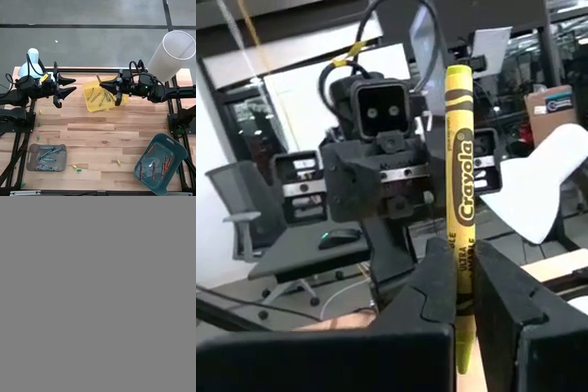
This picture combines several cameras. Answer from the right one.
When you look at this photo, can you tell me which of the two, the spot at (260, 48) or the spot at (357, 199), is positioned farther away from the camera that took it?
A. the spot at (357, 199)
B. the spot at (260, 48)

B

Any idea how far the spot at (255, 191) is from the crayon at (460, 222)?
A. 1.13 meters
B. 0.70 meters
C. 1.81 meters
D. 2.91 meters

D

Tell me if the spot at (285, 102) is beyond 4.3 meters from the camera.
A. Yes
B. No

B

Distance of the crayon at (460, 222) from the lens?
A. 0.10 meters
B. 0.19 meters

A

